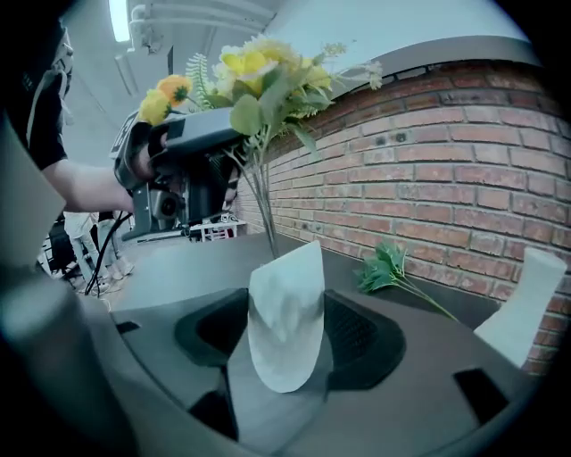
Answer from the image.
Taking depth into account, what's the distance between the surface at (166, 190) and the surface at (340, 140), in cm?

around 61.0 centimeters

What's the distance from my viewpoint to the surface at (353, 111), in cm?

around 40.8 centimeters

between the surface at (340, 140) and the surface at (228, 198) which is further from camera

the surface at (340, 140)

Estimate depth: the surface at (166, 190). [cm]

around 11.3 centimeters

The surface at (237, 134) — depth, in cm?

around 9.3 centimeters

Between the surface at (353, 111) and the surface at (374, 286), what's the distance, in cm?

around 62.7 centimeters

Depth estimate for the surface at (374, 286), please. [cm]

around 29.3 centimeters

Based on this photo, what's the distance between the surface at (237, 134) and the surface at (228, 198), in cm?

around 7.7 centimeters

